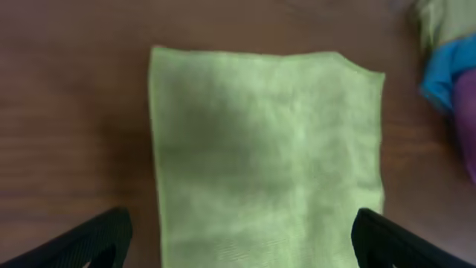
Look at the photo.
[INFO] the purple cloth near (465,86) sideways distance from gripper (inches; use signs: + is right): 13.0
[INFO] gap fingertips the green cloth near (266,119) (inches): 6.6
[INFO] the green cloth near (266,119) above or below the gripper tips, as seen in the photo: above
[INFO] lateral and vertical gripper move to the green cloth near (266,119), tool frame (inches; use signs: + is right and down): [1.1, 1.0]
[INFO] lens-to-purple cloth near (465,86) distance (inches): 13.8
